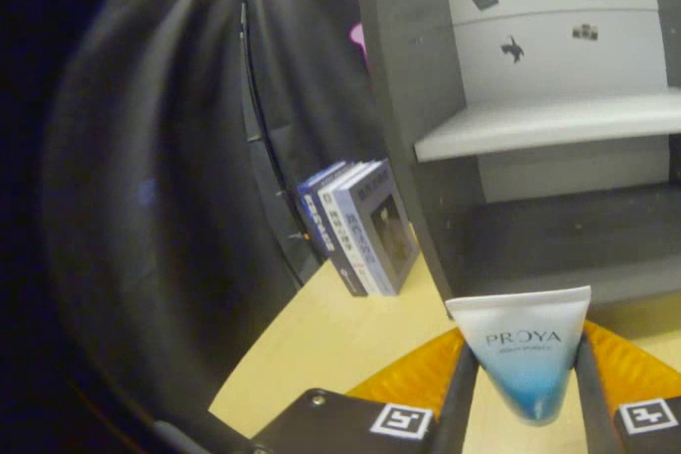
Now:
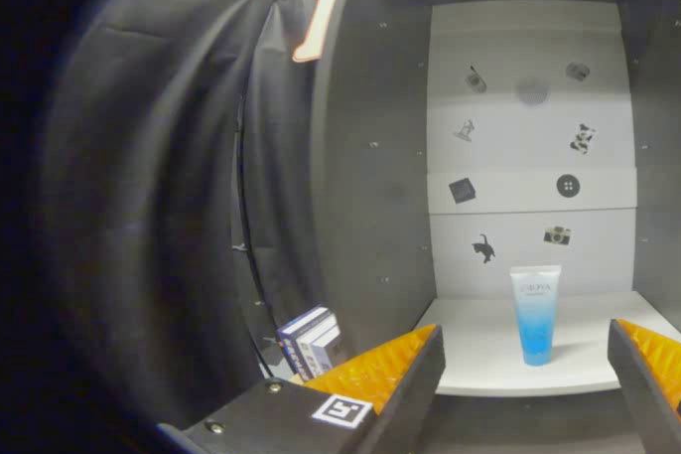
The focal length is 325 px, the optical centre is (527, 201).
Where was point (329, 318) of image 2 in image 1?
[355, 166]
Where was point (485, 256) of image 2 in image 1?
[515, 56]
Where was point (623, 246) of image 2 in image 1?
[652, 49]
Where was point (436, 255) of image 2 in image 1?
[465, 68]
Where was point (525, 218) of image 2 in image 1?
[551, 17]
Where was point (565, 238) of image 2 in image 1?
[593, 35]
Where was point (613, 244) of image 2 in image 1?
[642, 46]
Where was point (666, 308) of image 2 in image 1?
out of view
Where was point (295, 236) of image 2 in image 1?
[313, 104]
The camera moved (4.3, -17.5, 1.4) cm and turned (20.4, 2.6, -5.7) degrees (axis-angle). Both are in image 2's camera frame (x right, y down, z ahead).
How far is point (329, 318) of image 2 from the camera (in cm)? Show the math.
Match in image 1: (355, 166)
Lens distortion: too large to triangulate
Estimated depth ~ 50.7 cm
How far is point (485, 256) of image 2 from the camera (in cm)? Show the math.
Match in image 1: (515, 56)
Lens distortion: too large to triangulate
Estimated depth ~ 51.2 cm
